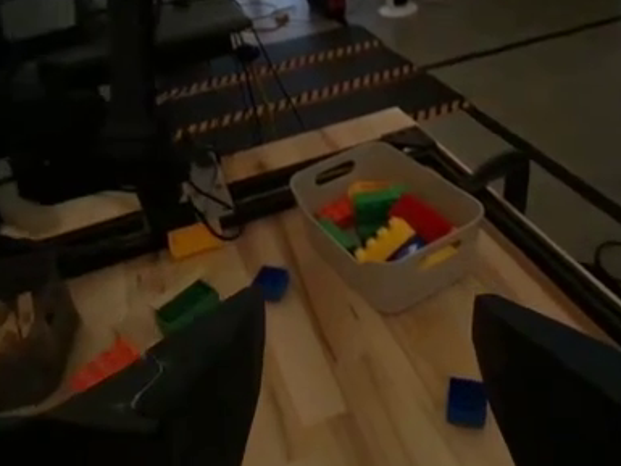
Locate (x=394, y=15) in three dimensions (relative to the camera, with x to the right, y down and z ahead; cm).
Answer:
(58.4, -150.9, 357.8)

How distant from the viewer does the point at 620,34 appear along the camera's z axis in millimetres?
2880

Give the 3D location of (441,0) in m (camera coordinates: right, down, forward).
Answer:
(0.941, -1.669, 3.694)

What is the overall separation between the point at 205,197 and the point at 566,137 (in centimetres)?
196.8

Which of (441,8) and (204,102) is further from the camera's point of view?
(441,8)

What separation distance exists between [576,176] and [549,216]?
243mm

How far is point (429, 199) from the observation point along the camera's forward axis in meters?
0.60

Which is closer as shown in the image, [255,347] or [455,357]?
[255,347]

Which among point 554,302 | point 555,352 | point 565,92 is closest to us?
point 555,352

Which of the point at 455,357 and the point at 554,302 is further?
the point at 554,302

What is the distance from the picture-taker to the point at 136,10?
0.57 meters

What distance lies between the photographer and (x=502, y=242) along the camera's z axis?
0.60 meters

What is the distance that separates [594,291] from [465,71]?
2.52 m

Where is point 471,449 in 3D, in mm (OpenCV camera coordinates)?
(130, 173, 419)

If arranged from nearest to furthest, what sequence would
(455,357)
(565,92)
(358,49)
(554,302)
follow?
1. (455,357)
2. (554,302)
3. (565,92)
4. (358,49)

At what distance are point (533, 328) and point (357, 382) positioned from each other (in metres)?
0.41

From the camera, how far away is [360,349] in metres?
0.51

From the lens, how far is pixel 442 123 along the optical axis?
2373 mm

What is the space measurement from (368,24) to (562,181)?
2.02 metres

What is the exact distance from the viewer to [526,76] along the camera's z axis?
265.5 centimetres

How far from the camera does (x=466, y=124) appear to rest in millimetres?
2334

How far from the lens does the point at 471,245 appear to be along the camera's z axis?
1.750 ft

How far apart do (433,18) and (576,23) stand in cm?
89.0
